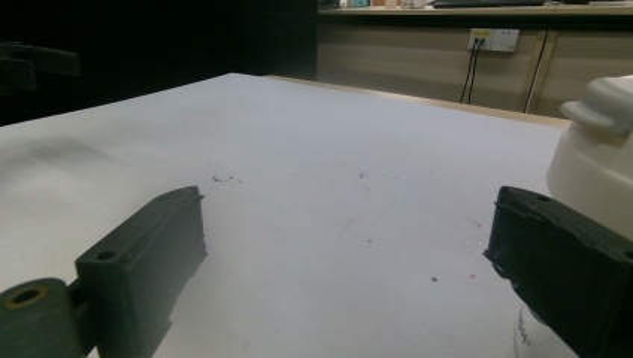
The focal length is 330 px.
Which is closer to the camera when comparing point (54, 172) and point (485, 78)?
point (54, 172)

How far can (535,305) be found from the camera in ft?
0.246

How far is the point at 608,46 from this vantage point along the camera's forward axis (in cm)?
111.6

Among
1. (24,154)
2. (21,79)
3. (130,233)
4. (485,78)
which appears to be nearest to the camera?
(130,233)

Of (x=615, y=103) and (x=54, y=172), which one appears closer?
(x=615, y=103)

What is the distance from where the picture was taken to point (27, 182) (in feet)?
0.971

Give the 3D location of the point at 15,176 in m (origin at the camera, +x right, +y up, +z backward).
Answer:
(-0.285, 0.002, -0.306)

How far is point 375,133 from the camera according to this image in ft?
1.221

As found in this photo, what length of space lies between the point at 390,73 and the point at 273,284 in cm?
157.3

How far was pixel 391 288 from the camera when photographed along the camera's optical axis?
175 mm

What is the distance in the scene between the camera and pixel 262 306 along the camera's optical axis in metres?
0.168

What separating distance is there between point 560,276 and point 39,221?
31.2 centimetres

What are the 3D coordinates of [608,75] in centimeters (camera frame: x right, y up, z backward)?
(104.0, 36.8, -114.8)

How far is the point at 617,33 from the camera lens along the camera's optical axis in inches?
42.89

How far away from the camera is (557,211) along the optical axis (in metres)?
0.073

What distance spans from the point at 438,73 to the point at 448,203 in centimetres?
139.1
